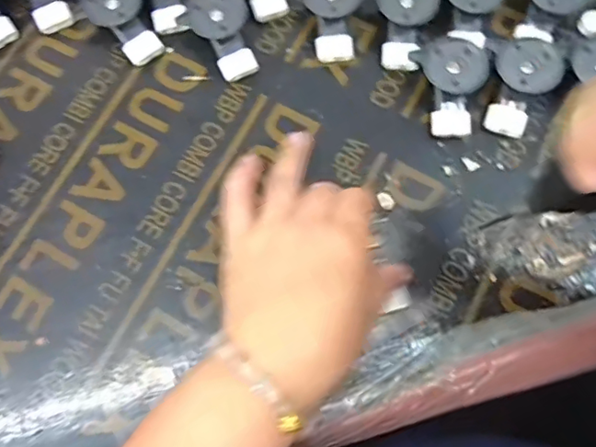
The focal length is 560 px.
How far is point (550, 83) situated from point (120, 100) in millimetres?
311

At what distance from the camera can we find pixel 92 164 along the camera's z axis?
15.63 inches

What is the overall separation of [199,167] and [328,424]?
7.67 inches

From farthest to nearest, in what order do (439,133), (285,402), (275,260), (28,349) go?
(439,133), (28,349), (275,260), (285,402)

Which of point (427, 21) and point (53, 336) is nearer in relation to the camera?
point (53, 336)

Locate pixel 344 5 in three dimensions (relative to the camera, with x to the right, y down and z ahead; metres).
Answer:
(0.034, -0.164, 0.412)

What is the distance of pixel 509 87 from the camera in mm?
400

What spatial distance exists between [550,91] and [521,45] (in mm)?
39

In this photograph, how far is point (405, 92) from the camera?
0.422 metres

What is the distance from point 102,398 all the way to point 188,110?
0.211m

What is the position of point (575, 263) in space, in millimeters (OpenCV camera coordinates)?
(185, 26, 394)

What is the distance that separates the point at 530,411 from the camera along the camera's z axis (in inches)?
19.61

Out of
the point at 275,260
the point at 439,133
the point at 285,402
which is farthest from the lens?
the point at 439,133

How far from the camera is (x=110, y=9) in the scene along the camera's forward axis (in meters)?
0.403

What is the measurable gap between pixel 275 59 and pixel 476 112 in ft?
0.511

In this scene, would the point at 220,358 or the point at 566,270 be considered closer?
the point at 220,358

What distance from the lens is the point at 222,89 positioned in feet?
1.373

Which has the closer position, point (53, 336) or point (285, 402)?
point (285, 402)

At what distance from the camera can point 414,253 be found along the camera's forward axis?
1.276 feet

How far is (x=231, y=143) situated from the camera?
16.04 inches

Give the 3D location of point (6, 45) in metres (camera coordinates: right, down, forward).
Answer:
(-0.234, -0.143, 0.421)

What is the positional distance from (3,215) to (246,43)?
22.2 centimetres

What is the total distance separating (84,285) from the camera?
374mm
